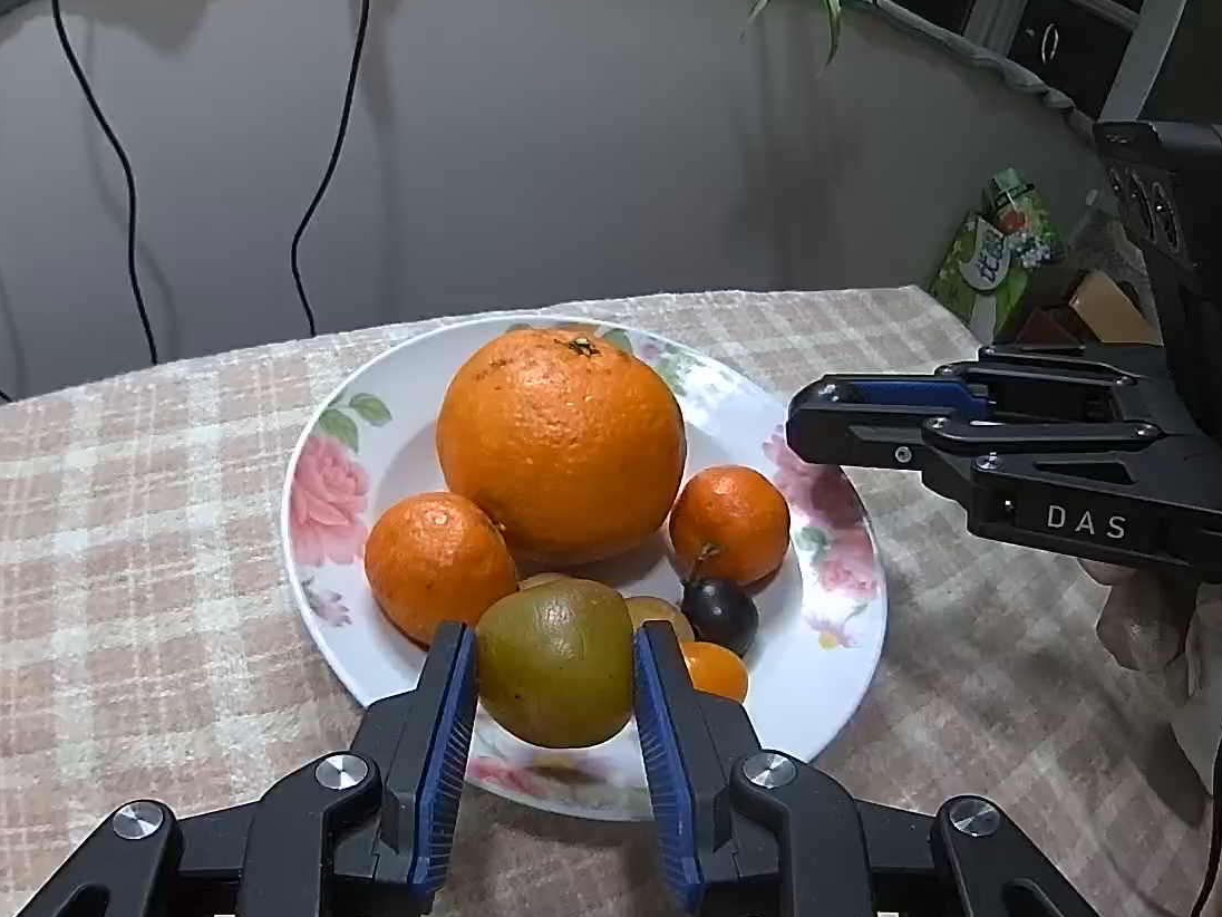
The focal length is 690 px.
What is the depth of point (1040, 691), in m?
0.209
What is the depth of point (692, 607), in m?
0.190
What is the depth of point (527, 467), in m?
0.175
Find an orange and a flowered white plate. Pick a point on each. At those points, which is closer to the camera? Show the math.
Orange: pixel (565, 435), depth ≈ 17.6 cm
Flowered white plate: pixel (367, 455), depth ≈ 20.4 cm
Comparison: 17.6 < 20.4
Closer to the camera: orange
